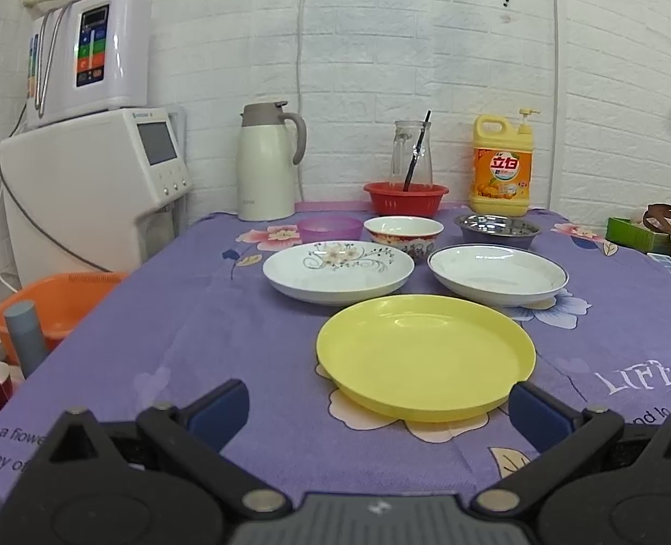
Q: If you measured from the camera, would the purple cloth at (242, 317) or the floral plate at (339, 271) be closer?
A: purple cloth
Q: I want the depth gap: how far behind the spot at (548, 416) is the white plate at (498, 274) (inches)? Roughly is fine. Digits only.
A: 15
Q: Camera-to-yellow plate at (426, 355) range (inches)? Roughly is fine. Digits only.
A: 13
